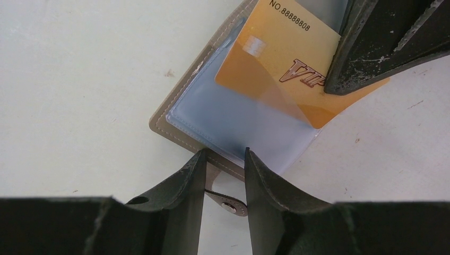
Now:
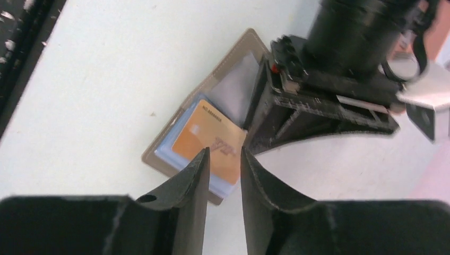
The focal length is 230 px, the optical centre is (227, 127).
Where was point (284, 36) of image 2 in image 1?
out of view
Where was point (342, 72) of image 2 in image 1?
out of view
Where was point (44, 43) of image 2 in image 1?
out of view
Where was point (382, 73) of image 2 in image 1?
out of view
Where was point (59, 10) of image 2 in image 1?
out of view
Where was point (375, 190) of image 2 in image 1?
out of view
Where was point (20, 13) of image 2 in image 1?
out of view
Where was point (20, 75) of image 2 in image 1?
out of view
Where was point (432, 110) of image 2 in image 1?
out of view
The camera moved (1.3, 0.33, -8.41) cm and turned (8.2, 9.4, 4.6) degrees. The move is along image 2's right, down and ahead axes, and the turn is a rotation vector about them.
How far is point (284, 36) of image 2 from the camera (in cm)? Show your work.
Same point in image 1: out of view, so can't triangulate
Estimated depth: about 19.3 cm
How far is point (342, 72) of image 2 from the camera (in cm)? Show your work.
Same point in image 1: out of view, so can't triangulate
Estimated depth: about 15.5 cm
